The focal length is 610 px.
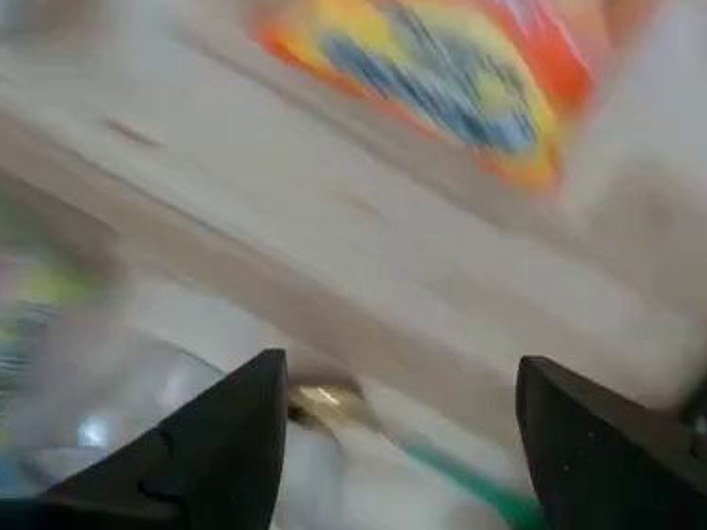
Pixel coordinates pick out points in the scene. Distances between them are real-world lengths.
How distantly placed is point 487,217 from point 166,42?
6.96 inches

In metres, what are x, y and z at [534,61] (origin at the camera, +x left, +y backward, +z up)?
(-0.073, -0.248, 0.082)

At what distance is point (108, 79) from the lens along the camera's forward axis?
298 mm

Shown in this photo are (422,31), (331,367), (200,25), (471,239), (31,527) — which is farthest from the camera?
(331,367)

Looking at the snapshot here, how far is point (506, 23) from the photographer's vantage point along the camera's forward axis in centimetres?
24.3

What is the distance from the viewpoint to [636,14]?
23.9 centimetres

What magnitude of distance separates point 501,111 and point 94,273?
23.2 cm

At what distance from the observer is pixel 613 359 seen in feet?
1.08

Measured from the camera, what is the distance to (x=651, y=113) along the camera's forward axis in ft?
0.92

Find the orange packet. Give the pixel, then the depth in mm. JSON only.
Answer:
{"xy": [471, 38], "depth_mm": 247}

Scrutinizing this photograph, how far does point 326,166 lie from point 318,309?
0.08 meters

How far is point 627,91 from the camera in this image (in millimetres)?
279

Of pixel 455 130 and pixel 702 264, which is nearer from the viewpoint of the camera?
pixel 455 130

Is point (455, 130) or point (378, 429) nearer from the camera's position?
point (455, 130)

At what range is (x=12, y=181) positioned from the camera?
0.32 metres

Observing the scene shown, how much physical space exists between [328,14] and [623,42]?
0.395 ft

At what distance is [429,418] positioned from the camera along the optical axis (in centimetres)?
35.5

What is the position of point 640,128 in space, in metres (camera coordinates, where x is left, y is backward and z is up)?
(-0.133, -0.285, 0.063)
